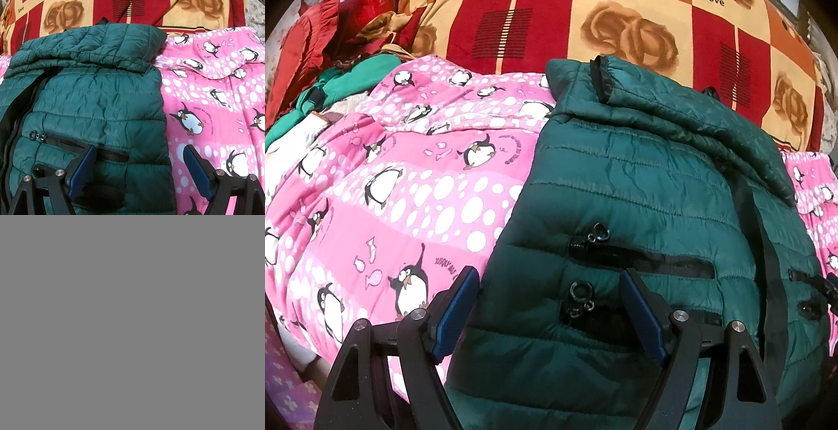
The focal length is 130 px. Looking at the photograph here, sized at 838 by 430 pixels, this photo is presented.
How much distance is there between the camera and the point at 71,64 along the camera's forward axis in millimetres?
221

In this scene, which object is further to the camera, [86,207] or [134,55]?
[134,55]

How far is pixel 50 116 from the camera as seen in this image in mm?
146

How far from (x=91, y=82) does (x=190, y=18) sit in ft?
1.249

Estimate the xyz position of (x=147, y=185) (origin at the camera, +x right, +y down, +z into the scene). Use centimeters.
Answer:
(1.3, 7.0, 9.9)

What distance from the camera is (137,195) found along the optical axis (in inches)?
3.69

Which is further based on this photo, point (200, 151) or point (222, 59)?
point (222, 59)

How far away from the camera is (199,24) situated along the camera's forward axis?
0.308m

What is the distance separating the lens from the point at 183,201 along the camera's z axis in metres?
0.106

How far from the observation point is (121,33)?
0.246 meters

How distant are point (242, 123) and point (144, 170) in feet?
0.684

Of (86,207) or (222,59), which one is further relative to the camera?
(222,59)

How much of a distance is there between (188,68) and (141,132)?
225 mm

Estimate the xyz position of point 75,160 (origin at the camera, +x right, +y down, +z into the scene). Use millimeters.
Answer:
(-43, 40, 83)

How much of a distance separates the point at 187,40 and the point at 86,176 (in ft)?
1.280

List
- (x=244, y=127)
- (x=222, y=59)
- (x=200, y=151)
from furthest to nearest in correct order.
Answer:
(x=222, y=59) > (x=244, y=127) > (x=200, y=151)

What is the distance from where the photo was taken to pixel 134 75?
204 millimetres

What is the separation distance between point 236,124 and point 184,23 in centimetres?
34.1

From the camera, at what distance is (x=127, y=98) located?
0.167 m

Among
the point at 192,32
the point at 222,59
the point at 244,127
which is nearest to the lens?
the point at 244,127

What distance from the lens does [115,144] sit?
129 mm

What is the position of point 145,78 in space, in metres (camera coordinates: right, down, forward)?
(0.020, -0.046, 0.196)

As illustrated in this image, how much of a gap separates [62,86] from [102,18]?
289 millimetres
